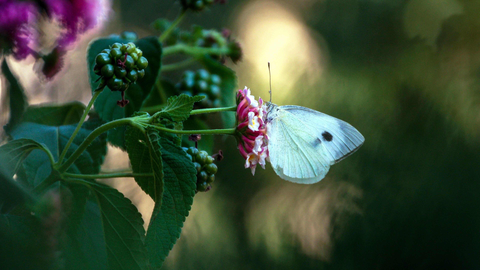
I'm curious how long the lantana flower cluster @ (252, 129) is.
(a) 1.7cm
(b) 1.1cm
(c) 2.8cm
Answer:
c
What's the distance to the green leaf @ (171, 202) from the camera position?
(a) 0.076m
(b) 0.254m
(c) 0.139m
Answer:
c
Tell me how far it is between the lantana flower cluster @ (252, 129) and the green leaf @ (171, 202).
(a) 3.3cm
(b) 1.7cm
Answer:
a
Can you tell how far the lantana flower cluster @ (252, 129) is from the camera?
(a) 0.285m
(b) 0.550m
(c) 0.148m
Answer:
c
